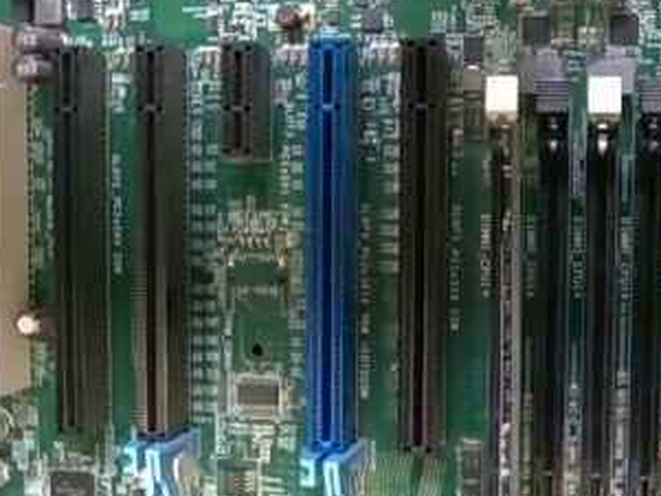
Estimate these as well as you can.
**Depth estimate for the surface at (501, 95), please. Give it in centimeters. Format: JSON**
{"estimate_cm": 17.0}

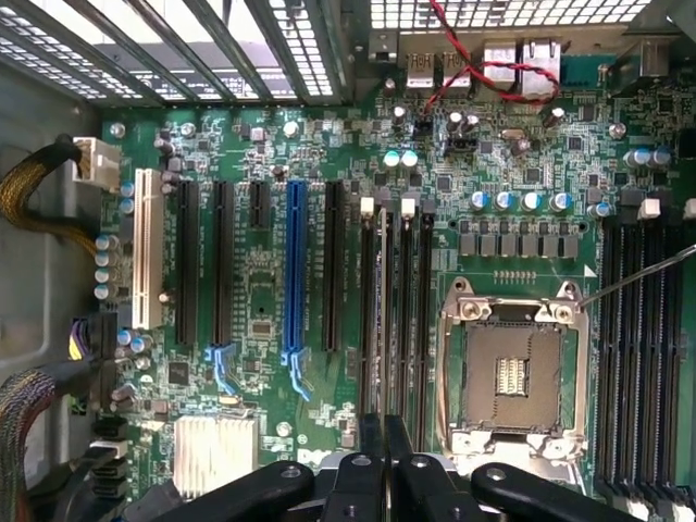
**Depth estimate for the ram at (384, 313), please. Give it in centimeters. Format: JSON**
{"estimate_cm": 22.8}

